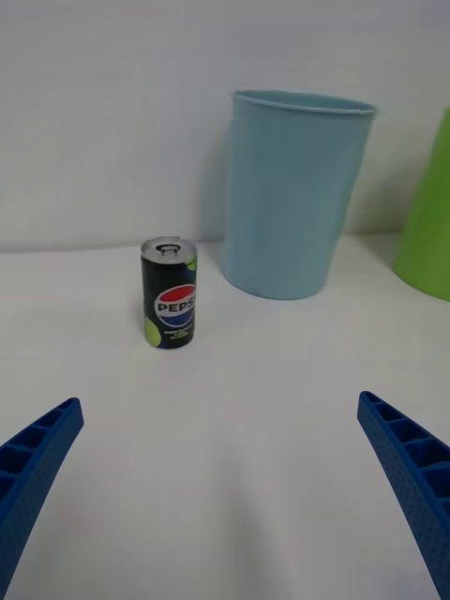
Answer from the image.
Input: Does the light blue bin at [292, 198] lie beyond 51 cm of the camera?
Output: nope
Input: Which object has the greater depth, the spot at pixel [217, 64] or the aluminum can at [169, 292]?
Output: The more distant is the spot at pixel [217, 64].
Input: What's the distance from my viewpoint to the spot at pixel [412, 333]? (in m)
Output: It's about 0.431 m away.
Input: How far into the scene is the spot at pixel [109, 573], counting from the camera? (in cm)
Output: I'd estimate 20.3 cm.
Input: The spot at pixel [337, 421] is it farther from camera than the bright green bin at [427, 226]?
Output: nope
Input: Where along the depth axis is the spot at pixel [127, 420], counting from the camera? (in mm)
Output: The spot at pixel [127, 420] sits about 296 mm away.
